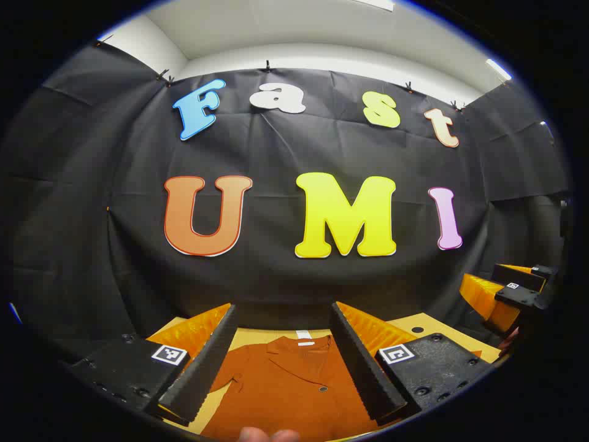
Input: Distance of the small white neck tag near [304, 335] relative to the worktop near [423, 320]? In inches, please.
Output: I get 20.7 inches.
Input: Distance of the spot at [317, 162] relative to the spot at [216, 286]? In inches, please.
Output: I get 22.7 inches.
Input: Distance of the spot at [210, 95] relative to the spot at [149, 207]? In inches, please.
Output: I get 23.4 inches.
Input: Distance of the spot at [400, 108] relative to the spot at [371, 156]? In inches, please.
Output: I get 16.4 inches.
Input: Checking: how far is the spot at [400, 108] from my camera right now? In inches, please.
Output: I'd say 27.1 inches.
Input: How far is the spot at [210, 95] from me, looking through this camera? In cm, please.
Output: Its depth is about 62.7 centimeters.
